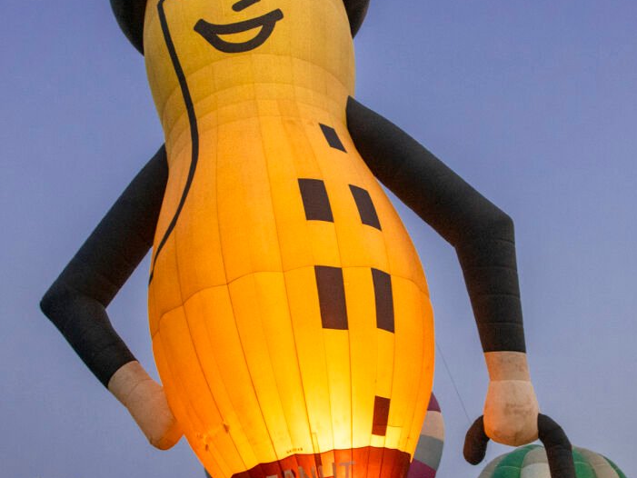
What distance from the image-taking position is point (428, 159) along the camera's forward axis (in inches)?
425

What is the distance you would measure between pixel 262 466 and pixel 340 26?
6416 millimetres

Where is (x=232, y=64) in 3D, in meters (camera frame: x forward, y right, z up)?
(11.01, -1.07, 2.21)

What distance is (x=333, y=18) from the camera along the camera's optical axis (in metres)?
12.0

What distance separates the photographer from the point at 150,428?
10123 mm

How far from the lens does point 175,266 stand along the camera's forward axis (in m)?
9.85

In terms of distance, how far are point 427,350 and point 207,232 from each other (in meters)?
2.94

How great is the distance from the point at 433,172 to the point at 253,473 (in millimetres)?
4389

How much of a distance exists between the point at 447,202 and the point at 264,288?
2.75m

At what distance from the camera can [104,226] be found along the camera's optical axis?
38.5 ft

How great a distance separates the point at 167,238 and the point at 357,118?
3.03m

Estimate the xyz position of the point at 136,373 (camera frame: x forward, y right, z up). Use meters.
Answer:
(10.46, -2.24, -1.68)

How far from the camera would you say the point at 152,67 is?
39.6 feet

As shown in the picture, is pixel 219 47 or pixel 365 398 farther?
pixel 219 47

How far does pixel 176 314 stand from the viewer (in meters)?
9.73

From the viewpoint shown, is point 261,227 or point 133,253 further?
point 133,253

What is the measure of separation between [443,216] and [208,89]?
3.44 meters

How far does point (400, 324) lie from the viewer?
936 cm

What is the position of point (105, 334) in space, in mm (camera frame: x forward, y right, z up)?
(10804, -2684, -1242)

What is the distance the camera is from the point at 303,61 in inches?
443
